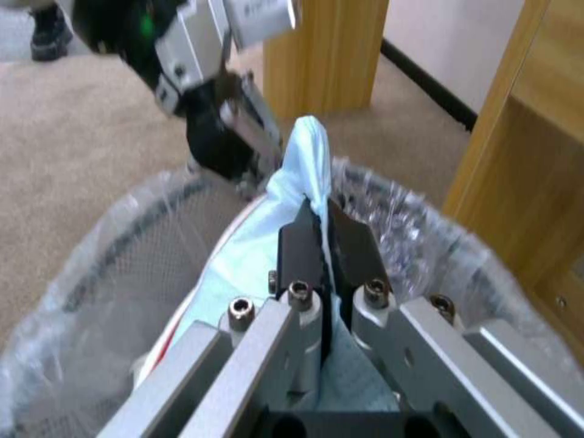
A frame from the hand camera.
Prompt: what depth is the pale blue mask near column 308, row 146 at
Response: 143 millimeters.

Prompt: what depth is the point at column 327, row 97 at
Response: 1058 millimeters.

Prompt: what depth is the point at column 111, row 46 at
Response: 172 millimeters.

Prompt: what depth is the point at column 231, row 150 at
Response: 194 millimeters.

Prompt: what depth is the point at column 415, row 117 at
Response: 1056 millimeters.

